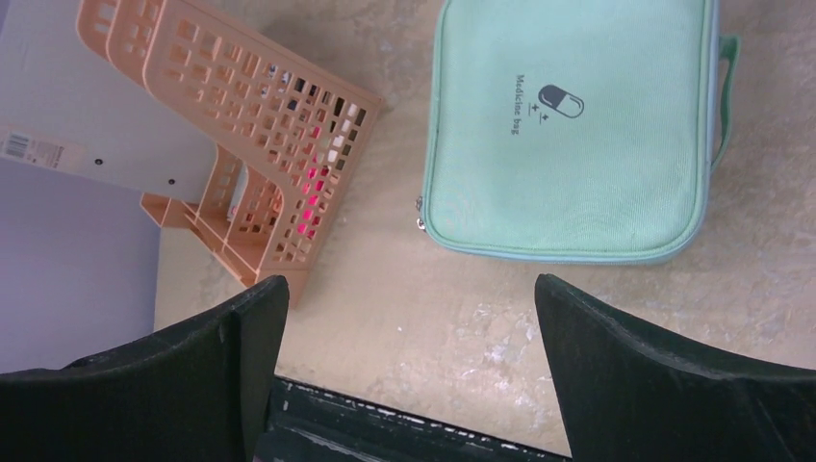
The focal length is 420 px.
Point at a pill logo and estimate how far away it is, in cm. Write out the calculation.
Position in the image: (556, 98)
Opposite edges: (540, 90), (583, 113)
Size in the image = sqrt((583 - 540)^2 + (113 - 90)^2) = 49 px
True size ≈ 4.0 cm
Distance = focal length * true size / size in the image = 420 * 4.0 / 49 = 34.3 cm
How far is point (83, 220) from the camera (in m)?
0.73
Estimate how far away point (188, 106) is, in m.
0.36
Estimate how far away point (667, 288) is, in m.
0.37
